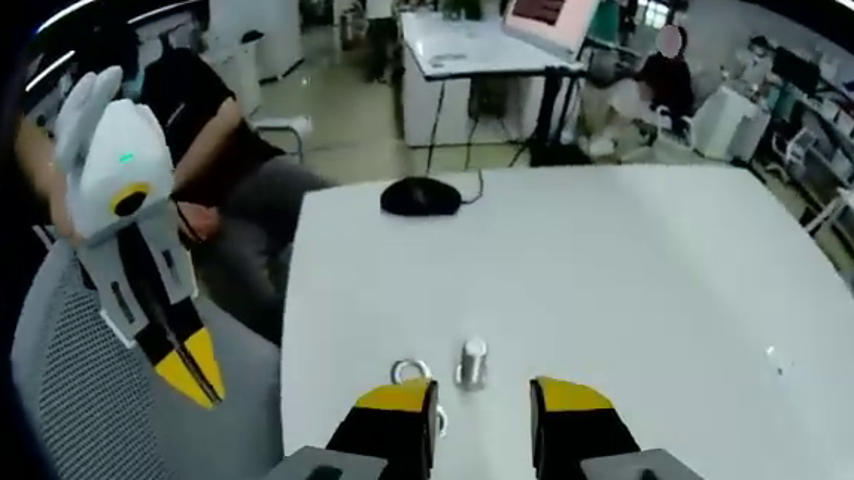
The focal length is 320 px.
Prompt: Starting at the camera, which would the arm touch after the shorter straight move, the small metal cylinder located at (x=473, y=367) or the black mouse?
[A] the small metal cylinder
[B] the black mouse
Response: A

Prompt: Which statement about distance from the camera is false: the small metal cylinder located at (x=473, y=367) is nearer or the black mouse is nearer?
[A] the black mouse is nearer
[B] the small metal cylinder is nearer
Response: A

